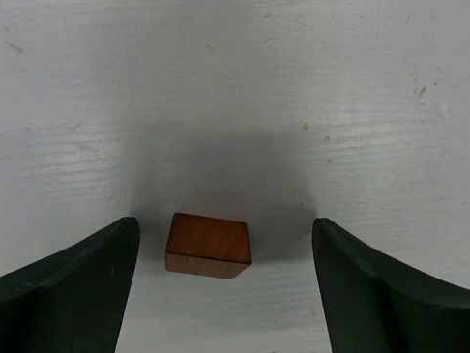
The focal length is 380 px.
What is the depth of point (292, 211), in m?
0.15
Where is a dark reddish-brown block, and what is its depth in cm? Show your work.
Location: (208, 244)
Edge pixels: (167, 241), (251, 252)
Apparent span = sqrt((251 - 167)^2 + (252 - 241)^2) = 85 px
Actual span: about 3.1 cm
Distance = focal length * actual span / apparent span = 380 * 3.1 / 85 = 13.9 cm
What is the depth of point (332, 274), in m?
0.12
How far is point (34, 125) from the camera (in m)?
0.14
